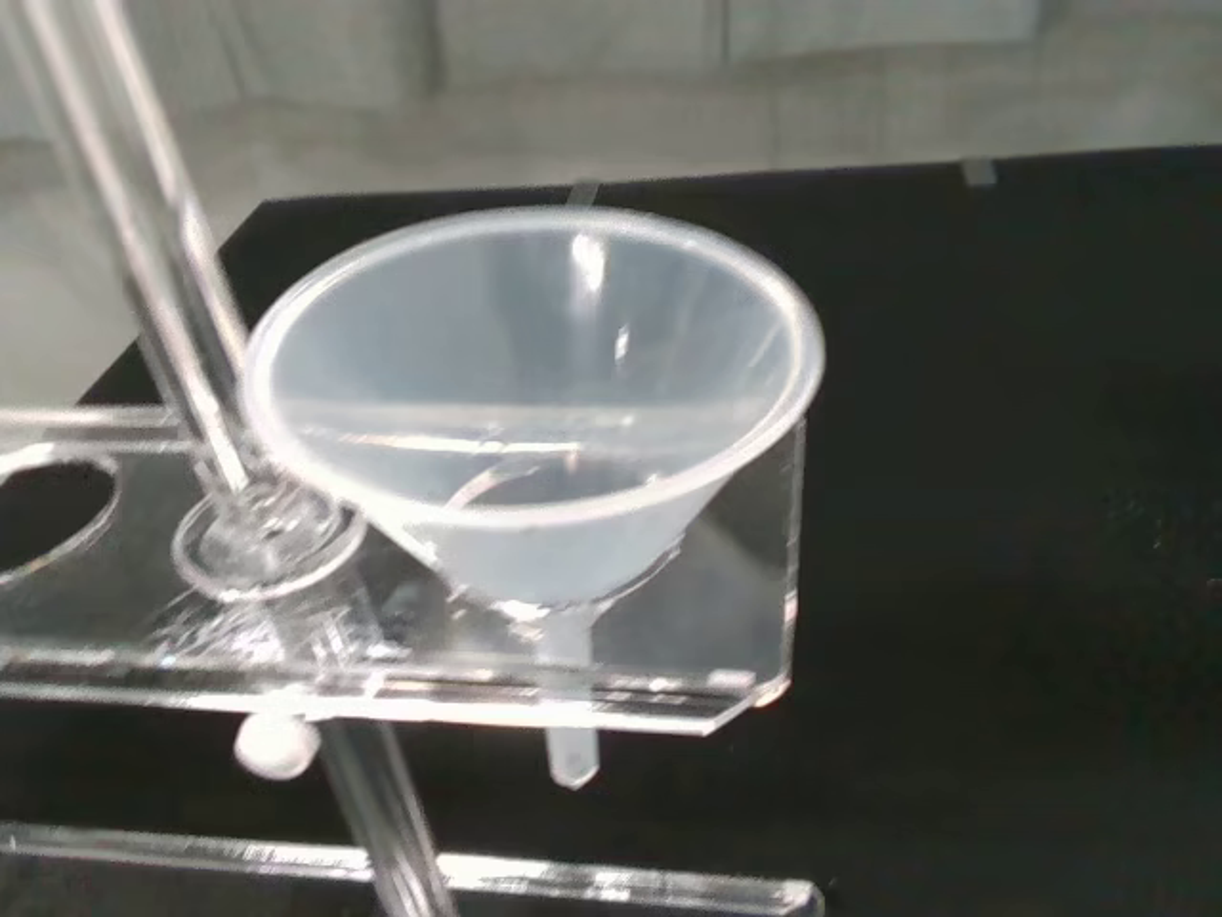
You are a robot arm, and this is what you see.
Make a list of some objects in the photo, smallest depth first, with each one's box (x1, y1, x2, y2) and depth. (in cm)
- clear acrylic funnel stand: [0, 0, 821, 917]; 20.9 cm
- clear plastic funnel: [242, 206, 823, 608]; 23.3 cm

